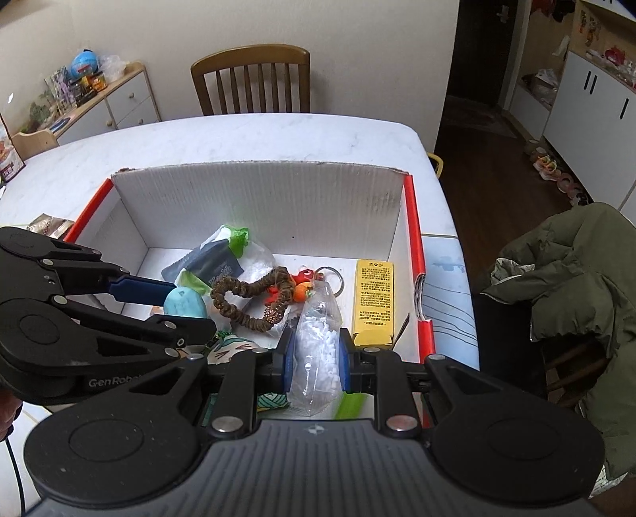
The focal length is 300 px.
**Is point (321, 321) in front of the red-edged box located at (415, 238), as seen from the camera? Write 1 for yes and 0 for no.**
1

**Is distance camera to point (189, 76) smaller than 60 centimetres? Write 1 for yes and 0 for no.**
0

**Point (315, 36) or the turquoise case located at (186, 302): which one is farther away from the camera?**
The more distant is point (315, 36).

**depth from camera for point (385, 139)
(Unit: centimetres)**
The depth is 43.4 centimetres.

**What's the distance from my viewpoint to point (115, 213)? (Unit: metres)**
0.247 metres, roughly.

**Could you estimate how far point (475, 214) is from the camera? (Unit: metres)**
It's roughly 1.384 metres from the lens.

